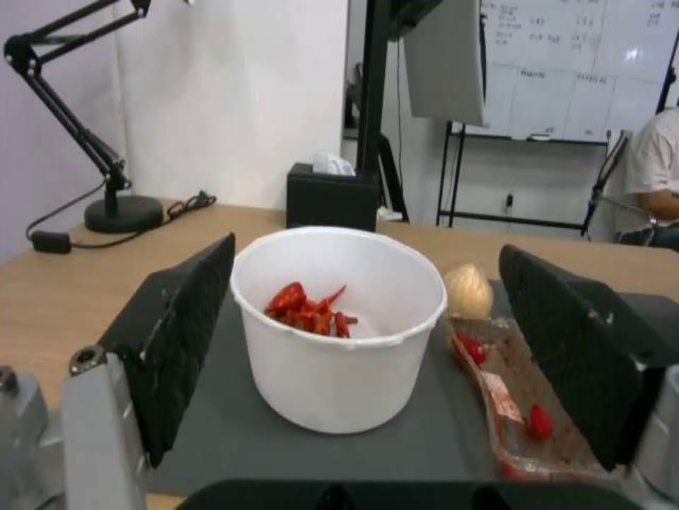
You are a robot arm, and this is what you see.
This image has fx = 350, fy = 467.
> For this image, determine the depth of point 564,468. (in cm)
28.3 cm
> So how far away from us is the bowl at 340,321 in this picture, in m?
0.424 m
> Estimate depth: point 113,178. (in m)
0.678 m
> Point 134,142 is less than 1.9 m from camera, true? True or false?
true
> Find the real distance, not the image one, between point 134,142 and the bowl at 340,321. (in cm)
70.2 cm
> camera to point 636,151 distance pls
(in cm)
179.6 cm
